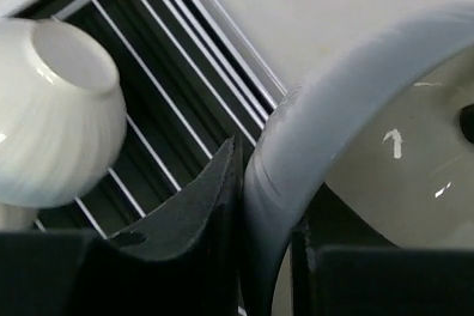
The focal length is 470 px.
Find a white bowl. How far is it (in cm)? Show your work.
Pixel: (17, 102)
Opposite edges: (17, 19), (17, 205)
Span in the image = 205 - 19 = 186 px
Physical span ≈ 9.9 cm
Depth = focal length · physical span / span in the image = 470 · 9.9 / 186 = 25.0 cm
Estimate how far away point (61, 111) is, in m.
0.246
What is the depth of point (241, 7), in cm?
40.7
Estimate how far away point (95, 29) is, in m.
0.344
